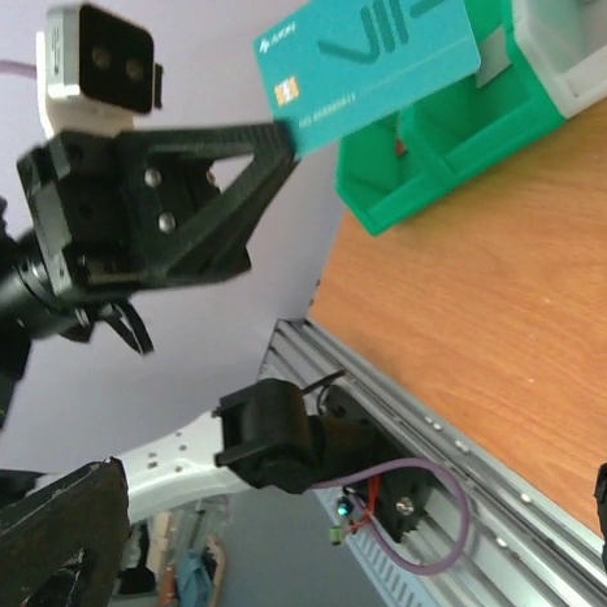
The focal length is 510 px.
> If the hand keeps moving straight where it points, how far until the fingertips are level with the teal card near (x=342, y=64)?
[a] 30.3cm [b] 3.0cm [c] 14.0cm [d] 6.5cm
[c]
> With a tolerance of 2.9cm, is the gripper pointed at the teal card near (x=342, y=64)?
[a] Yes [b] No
[b]
